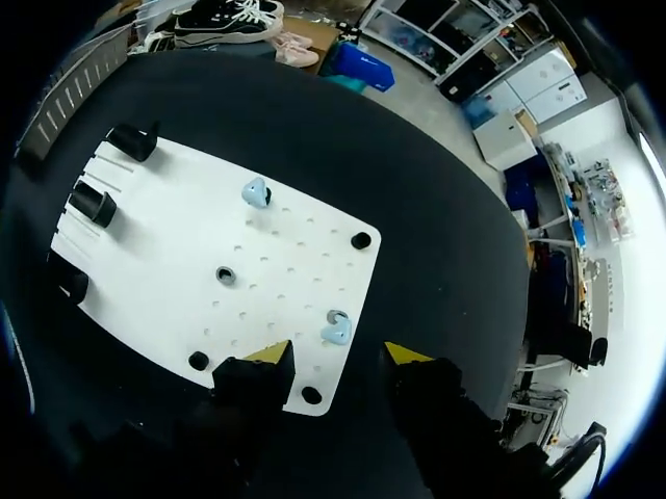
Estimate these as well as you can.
Can you tell how far the earbud at (335,329) is from the camera? Measure in millimeters. Digits only.
=> 124
What distance separates the spot at (522,216) from the camera? Measure in millimeters. Digits only.
=> 1673
Measure the earbud at (335,329) to the spot at (164,150), straight line. Measure in millimeters. Digits only.
=> 193
Of the spot at (340,76) and the spot at (155,329), which lies nearer to the camera?
=> spot at (155,329)
which is deeper the spot at (316,112) or the spot at (286,257)
=> spot at (316,112)
I need to know if the spot at (253,203) is closer than 300 mm to the camera.
=> yes
What's the depth of the spot at (164,150) in this frame? Measure in millimeters. Digits only.
=> 122
